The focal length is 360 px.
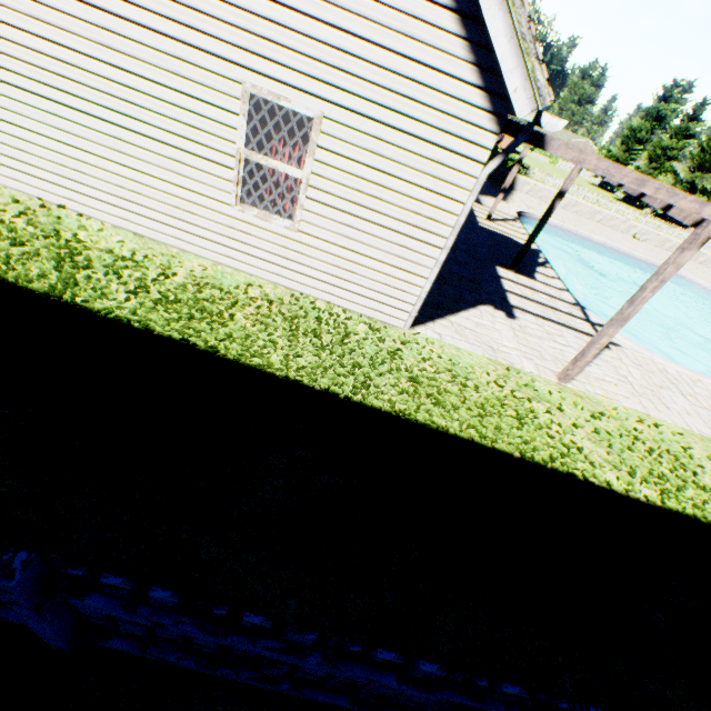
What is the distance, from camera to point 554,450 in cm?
483

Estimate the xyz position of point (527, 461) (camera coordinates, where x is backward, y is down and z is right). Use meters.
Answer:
(-4.56, 1.36, 2.20)

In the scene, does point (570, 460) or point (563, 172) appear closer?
point (570, 460)

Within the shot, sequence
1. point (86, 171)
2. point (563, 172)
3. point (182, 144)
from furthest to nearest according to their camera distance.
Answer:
point (563, 172) > point (86, 171) > point (182, 144)

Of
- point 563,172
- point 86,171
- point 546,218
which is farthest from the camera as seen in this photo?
point 563,172

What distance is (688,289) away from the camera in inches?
756

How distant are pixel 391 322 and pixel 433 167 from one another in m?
2.42

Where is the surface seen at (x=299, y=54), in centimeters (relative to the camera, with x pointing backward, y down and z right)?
(-408, -345, -64)

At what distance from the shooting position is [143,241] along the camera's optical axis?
18.6 feet

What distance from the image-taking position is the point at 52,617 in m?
1.78

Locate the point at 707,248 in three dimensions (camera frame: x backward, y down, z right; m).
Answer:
(-25.64, -7.73, 25.36)

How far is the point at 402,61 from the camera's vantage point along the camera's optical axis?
3.98 metres

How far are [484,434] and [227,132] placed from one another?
5.22 m

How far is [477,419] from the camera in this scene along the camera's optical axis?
480cm

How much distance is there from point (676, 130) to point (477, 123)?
50.2m

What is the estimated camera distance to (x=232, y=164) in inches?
193

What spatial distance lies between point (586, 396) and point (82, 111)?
9018 millimetres

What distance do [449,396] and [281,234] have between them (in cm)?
347

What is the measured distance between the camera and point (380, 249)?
532 centimetres

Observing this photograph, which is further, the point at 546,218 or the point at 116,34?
the point at 546,218

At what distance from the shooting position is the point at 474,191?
4711 millimetres

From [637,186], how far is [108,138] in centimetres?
708

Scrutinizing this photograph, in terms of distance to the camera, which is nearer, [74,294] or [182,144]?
[74,294]
